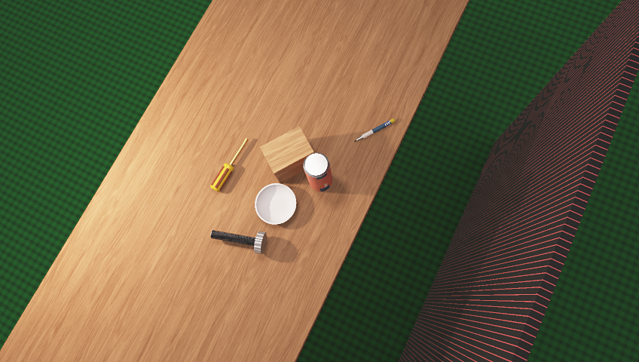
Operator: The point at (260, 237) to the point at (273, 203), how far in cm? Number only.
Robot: 9.5
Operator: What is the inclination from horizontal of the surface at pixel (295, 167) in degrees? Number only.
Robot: 90
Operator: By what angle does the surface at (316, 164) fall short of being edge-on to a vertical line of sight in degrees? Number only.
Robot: 90
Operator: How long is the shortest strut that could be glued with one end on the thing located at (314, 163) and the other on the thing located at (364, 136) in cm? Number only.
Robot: 9.1
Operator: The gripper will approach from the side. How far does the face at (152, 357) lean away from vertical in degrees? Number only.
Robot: 90
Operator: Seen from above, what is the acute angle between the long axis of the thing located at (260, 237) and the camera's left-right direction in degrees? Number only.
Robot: 10
